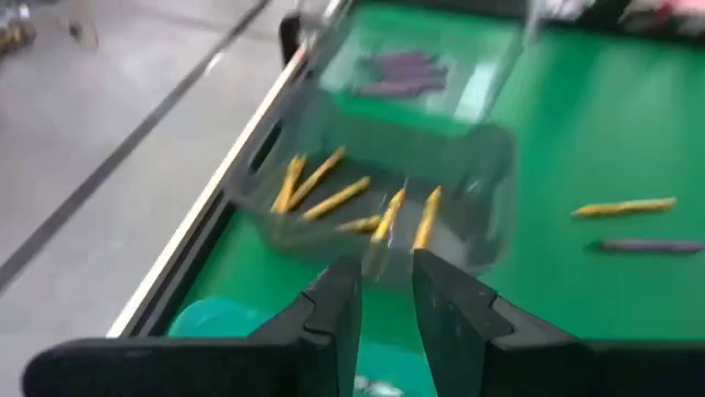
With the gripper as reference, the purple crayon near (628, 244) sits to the right.
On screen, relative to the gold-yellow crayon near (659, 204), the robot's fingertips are lower.
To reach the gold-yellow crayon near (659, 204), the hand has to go right.
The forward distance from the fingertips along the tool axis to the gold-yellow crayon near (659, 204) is 214 millimetres.
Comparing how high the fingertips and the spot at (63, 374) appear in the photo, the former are higher.
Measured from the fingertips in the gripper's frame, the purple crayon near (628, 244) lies 229 millimetres to the right, 86 millimetres down and 183 millimetres forward.
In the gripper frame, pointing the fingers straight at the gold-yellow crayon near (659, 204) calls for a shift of 273 millimetres to the right and 60 millimetres down.
